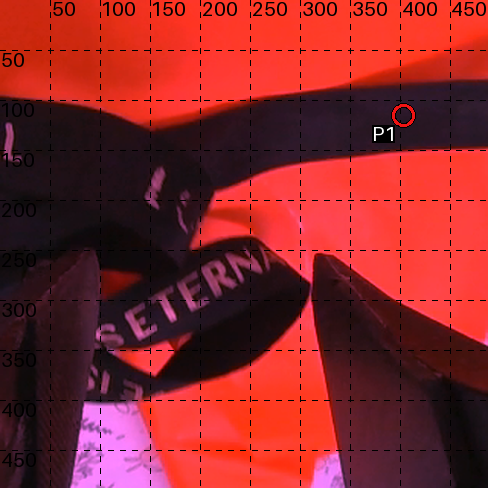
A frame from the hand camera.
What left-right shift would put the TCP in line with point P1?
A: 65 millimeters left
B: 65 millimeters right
B

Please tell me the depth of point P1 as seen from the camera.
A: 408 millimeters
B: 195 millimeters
B

